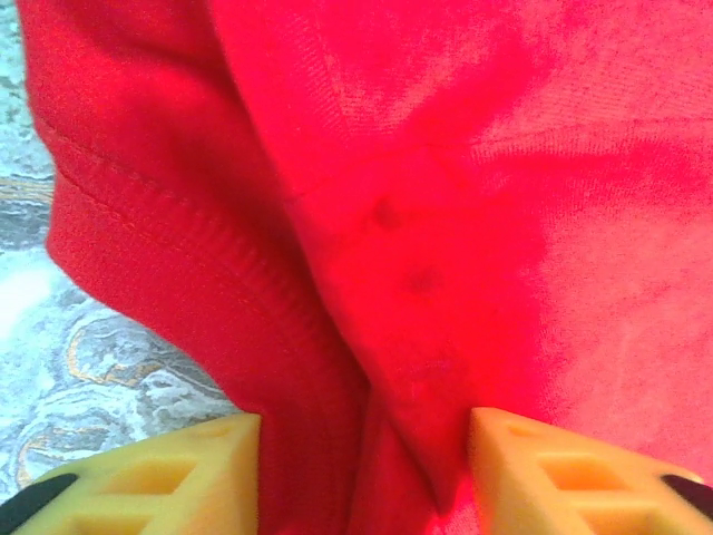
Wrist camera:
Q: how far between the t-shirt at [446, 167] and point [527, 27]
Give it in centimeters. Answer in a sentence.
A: The vector from the t-shirt at [446, 167] to point [527, 27] has a length of 3 cm.
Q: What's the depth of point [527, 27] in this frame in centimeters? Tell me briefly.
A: The image puts point [527, 27] at a depth of 8 cm.
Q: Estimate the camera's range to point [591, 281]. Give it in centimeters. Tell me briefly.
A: Along the camera's viewing axis, point [591, 281] is 9 cm out.
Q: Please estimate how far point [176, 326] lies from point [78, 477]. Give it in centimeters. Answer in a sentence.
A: The direct distance between point [176, 326] and point [78, 477] works out to 3 cm.
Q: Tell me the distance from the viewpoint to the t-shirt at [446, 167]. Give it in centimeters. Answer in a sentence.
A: From the look of it, the t-shirt at [446, 167] is 8 cm from the camera.
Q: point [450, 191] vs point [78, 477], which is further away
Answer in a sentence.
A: Comparing point [450, 191] with point [78, 477], the object at greater depth is point [450, 191].
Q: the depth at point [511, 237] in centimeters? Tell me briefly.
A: Point [511, 237] sits 9 cm from the camera.
